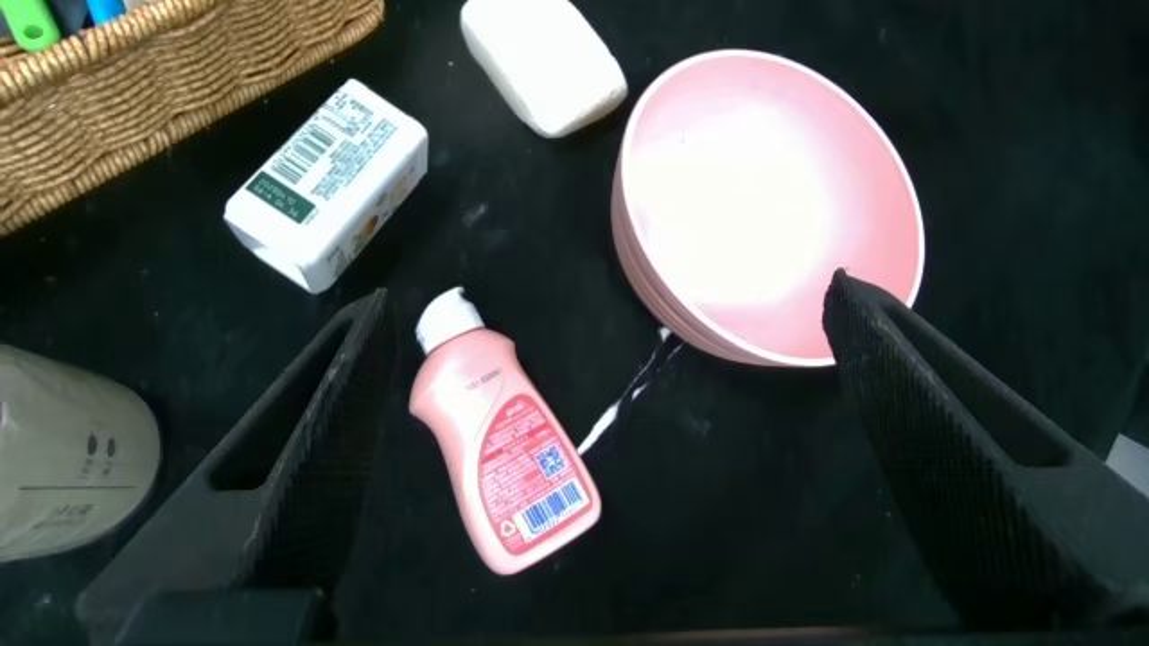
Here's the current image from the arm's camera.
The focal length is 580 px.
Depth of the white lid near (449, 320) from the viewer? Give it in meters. It's 0.24 meters away.
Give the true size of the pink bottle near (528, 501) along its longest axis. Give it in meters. Best guess, 0.11 meters.
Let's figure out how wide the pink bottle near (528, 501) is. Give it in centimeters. 4 centimeters, roughly.
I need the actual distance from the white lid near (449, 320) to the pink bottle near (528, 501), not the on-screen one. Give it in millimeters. 81 millimeters
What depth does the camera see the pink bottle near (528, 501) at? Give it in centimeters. The pink bottle near (528, 501) sits about 23 centimeters away.
